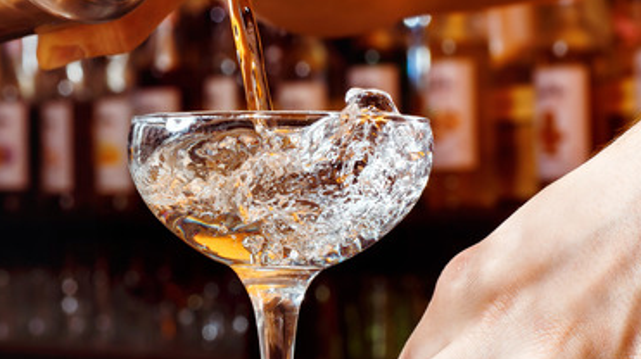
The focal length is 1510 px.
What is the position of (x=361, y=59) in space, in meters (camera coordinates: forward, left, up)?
(3.08, -0.08, 0.24)

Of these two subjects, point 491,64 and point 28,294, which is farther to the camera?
point 28,294

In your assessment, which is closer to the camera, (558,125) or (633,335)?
(633,335)

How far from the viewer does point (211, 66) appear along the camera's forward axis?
3.31 meters

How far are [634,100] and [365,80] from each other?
0.53 meters

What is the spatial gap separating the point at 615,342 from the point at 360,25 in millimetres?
724

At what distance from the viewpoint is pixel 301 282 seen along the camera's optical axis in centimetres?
89

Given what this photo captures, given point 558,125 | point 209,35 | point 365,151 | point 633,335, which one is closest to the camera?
point 633,335

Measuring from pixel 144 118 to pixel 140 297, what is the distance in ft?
8.60

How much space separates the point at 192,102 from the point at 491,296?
2561 mm

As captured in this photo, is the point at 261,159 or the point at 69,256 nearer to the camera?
the point at 261,159

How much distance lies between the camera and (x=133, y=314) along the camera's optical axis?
338cm

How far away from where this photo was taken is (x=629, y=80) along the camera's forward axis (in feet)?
8.75

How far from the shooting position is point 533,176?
2.71 m

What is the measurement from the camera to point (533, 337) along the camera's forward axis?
0.72m

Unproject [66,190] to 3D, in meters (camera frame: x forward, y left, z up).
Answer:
(3.42, 0.58, -0.03)

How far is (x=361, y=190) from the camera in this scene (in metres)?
0.86

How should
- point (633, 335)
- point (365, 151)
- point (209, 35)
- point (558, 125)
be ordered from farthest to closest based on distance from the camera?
point (209, 35)
point (558, 125)
point (365, 151)
point (633, 335)

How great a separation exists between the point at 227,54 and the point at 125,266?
2.21ft

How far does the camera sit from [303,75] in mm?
3105

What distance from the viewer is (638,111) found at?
8.54 ft

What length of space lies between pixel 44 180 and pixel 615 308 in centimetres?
287

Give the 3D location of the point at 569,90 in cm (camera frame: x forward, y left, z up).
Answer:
(264, -43, 15)
